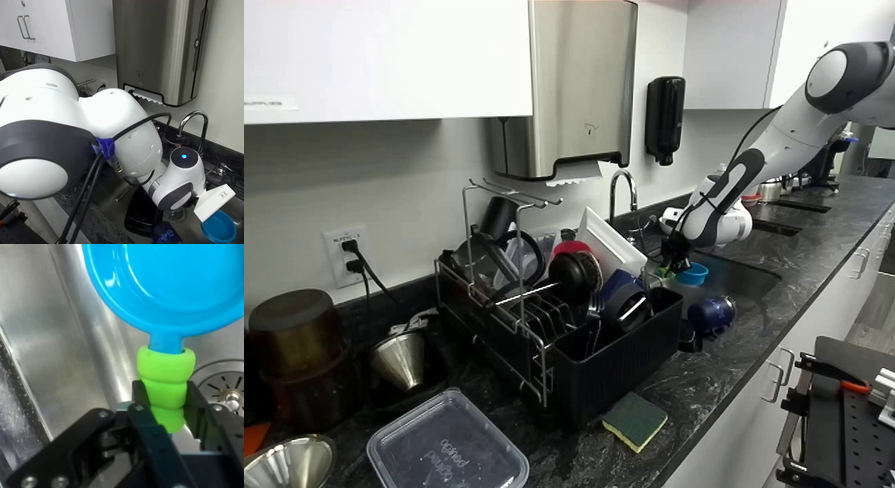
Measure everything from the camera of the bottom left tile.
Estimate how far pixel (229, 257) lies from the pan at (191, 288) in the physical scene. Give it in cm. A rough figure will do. Best guess: 3 centimetres.
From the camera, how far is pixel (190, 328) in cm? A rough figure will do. Pixel (190, 328) sits about 14 centimetres away.
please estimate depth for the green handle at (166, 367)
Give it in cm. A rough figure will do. Maybe 15 centimetres.
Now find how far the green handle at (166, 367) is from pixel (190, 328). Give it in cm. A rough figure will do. My estimate is 3 centimetres.
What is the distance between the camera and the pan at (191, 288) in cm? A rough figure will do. Depth: 17 centimetres.
